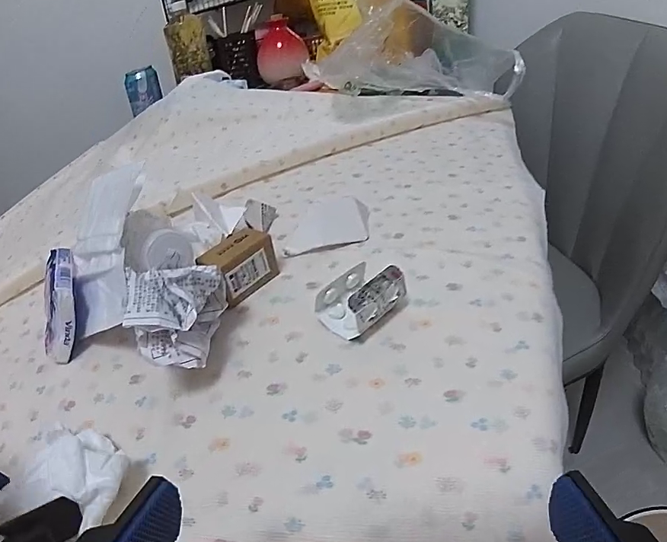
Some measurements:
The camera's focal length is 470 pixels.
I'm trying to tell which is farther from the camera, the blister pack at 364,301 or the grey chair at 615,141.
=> The grey chair is further away.
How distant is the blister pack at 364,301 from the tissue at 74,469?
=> Roughly 0.163 metres in a straight line.
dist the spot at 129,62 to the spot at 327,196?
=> My estimate is 1.096 metres.
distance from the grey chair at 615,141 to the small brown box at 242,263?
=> It comes to 0.674 metres.
